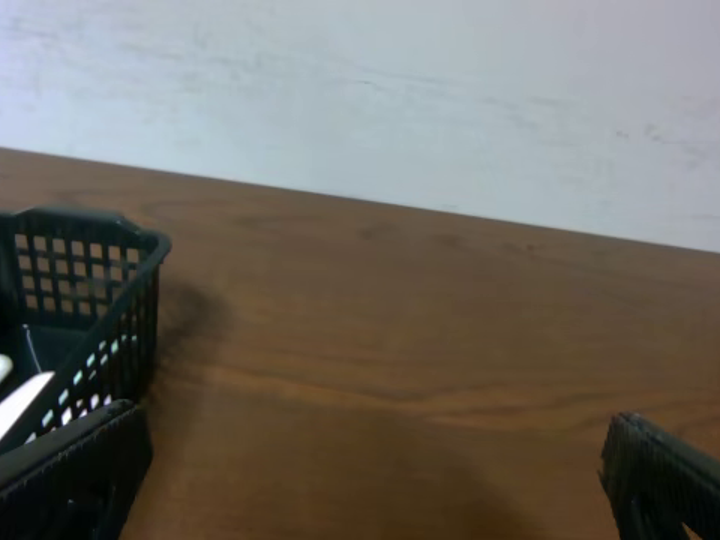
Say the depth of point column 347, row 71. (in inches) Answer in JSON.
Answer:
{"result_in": 21.0}
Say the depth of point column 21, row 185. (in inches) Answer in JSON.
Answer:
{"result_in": 20.9}
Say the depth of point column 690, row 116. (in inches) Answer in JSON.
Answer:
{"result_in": 21.2}
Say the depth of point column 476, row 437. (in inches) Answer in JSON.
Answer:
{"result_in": 12.4}
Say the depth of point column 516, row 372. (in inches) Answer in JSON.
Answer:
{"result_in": 14.7}
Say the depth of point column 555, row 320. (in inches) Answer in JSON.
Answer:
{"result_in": 17.3}
